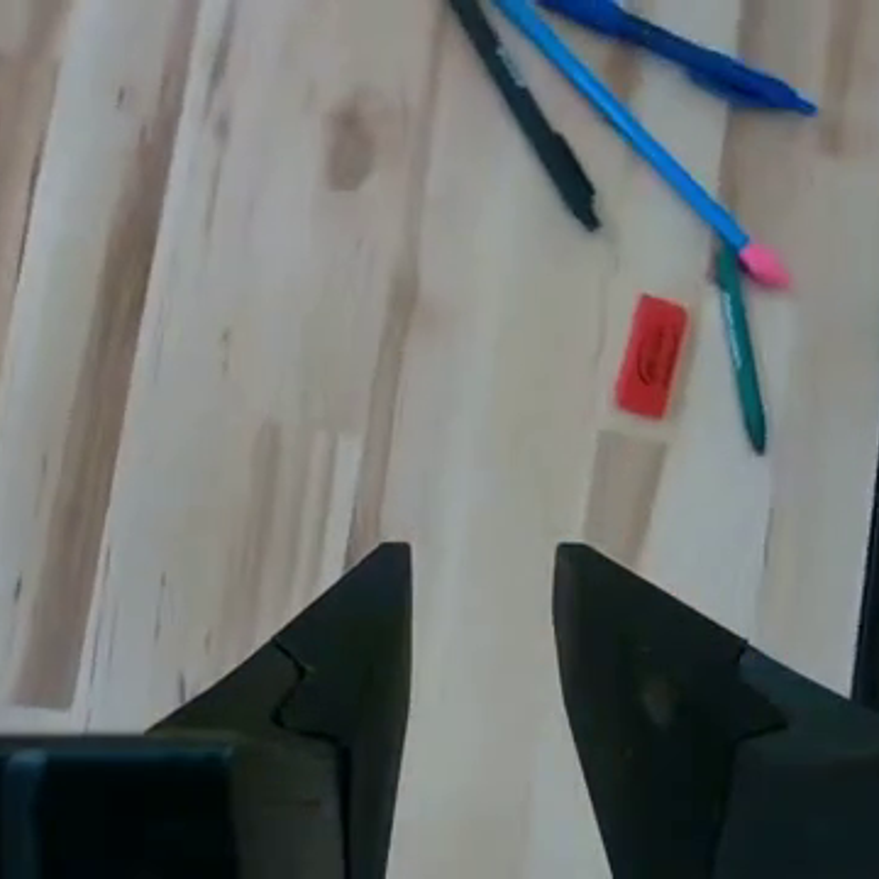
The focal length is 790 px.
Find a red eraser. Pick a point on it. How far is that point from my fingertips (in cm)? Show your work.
Where the fingertips would meet: pixel (496, 585), depth ≈ 11.0 cm
Red eraser: pixel (658, 328), depth ≈ 32.6 cm
Ahead = object depth - fingertip depth = 32.6 - 11.0 = 21.6 cm
Right of the fingertips ≈ 8.7 cm
Down from the fingertips ≈ -6.8 cm
Distance = √(ahead² + right² + down²) = √(21.6² + 8.7² + (-6.8)²) = 24.3 cm
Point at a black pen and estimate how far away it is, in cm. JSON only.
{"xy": [555, 157], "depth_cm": 31.8}
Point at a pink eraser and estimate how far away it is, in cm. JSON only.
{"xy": [763, 264], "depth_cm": 33.2}
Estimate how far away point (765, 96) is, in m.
0.334
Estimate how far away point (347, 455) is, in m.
0.303
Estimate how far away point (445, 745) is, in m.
0.307
